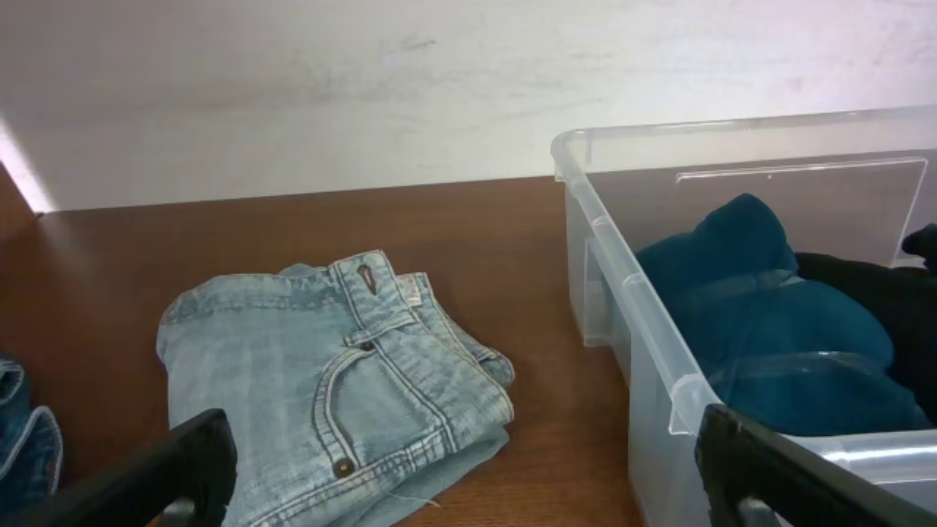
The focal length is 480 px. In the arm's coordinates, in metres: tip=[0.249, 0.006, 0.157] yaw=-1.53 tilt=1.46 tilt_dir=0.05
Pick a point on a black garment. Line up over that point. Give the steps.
Black garment: pixel (896, 292)
Where the gripper would land: below the image
Offset right in the image ≈ 0.255 m
Offset up in the image ≈ 0.174 m
Image right, in the arm's axes = (cos(yaw), sin(yaw)) = (cos(-1.53), sin(-1.53)) = (0.041, -0.999)
Image up, in the arm's axes = (-sin(yaw), cos(yaw)) = (0.999, 0.041)
Move = offset right × image right + offset up × image up = 0.255 × (0.041, -0.999) + 0.174 × (0.999, 0.041) = (0.184, -0.248) m
Goal = tip + move = (0.249, 0.006) + (0.184, -0.248) = (0.433, -0.242) m
Length of the move = √(0.184² + (-0.248)²) = 0.309 m
Lined up before the move (within 0.02 m)? 0.309 ≥ 0.02, so no
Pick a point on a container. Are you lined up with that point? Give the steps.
Container: pixel (838, 167)
Where the gripper would land: below the image
Offset right in the image ≈ 0.275 m
Offset up in the image ≈ 0.280 m
Image right, in the arm's axes = (cos(yaw), sin(yaw)) = (cos(-1.53), sin(-1.53)) = (0.041, -0.999)
Image up, in the arm's axes = (-sin(yaw), cos(yaw)) = (0.999, 0.041)
Move = offset right × image right + offset up × image up = 0.275 × (0.041, -0.999) + 0.280 × (0.999, 0.041) = (0.291, -0.263) m
Goal = tip + move = (0.249, 0.006) + (0.291, -0.263) = (0.540, -0.257) m
Length of the move = √(0.291² + (-0.263)²) = 0.392 m
Lined up (within 0.02 m)? 0.392 ≥ 0.02, so no
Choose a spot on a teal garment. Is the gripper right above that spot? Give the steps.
Teal garment: pixel (788, 344)
Where the gripper would land: below the image
Offset right in the image ≈ 0.163 m
Offset up in the image ≈ 0.126 m
Image right, in the arm's axes = (cos(yaw), sin(yaw)) = (cos(-1.53), sin(-1.53)) = (0.041, -0.999)
Image up, in the arm's axes = (-sin(yaw), cos(yaw)) = (0.999, 0.041)
Move = offset right × image right + offset up × image up = 0.163 × (0.041, -0.999) + 0.126 × (0.999, 0.041) = (0.133, -0.158) m
Goal = tip + move = (0.249, 0.006) + (0.133, -0.158) = (0.382, -0.152) m
Length of the move = √(0.133² + (-0.158)²) = 0.207 m
Lined up (within 0.02 m)? 0.207 ≥ 0.02, so no
